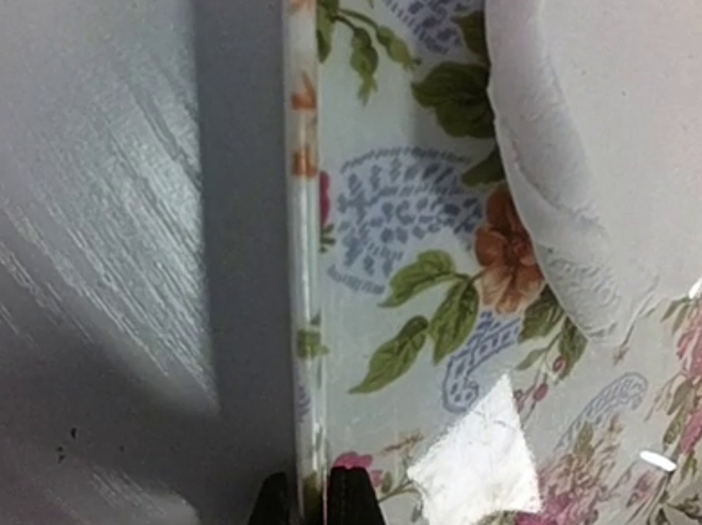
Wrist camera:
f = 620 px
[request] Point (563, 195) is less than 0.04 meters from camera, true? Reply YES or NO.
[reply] NO
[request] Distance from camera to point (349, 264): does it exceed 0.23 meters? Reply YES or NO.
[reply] NO
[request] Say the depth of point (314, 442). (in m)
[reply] 0.089 meters
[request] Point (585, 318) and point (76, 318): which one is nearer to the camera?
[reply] point (76, 318)
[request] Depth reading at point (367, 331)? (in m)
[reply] 0.099 meters
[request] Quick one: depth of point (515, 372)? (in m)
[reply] 0.124 meters
